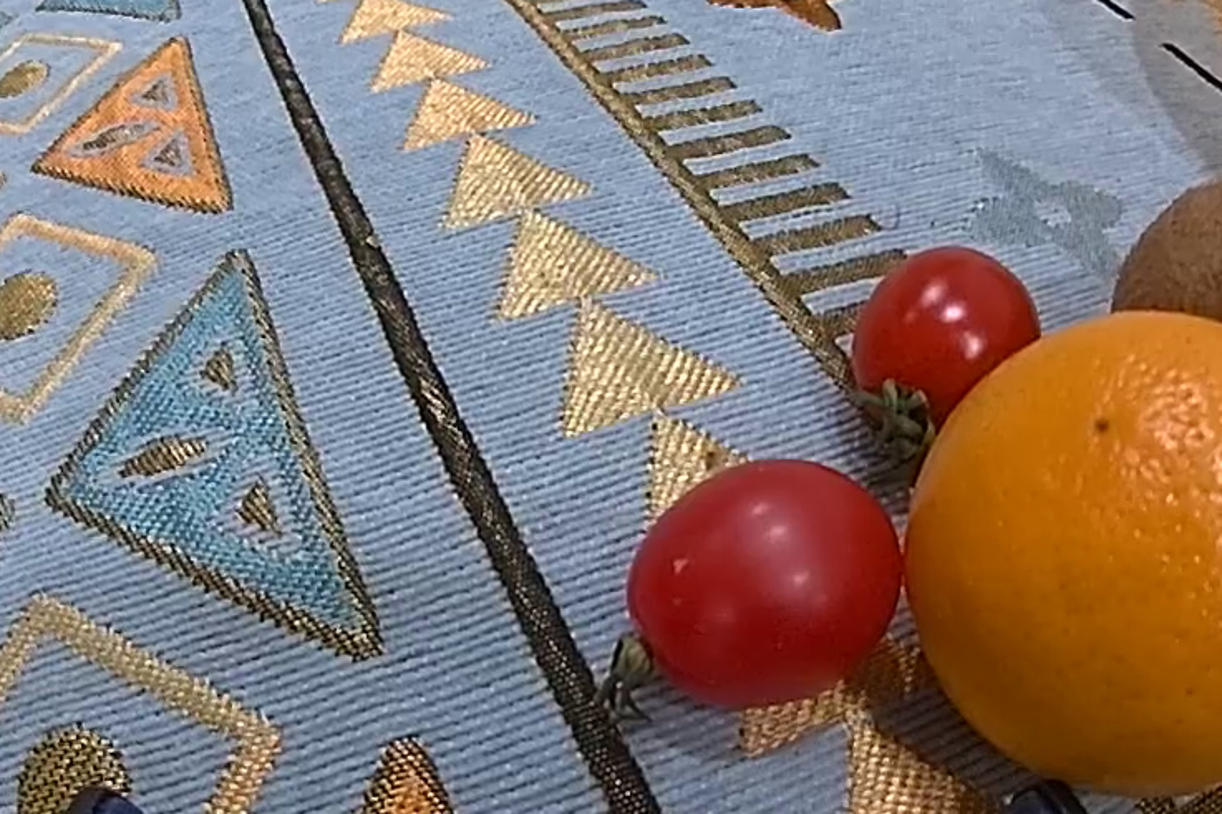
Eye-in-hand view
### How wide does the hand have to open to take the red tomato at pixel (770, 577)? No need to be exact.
I'd say 0.03 m.

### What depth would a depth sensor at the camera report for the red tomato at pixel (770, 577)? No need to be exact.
Maybe 0.11 m.

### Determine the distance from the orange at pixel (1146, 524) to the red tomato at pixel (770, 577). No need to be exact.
Estimated: 0.04 m.

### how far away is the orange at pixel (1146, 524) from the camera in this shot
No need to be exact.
Close to 0.09 m.

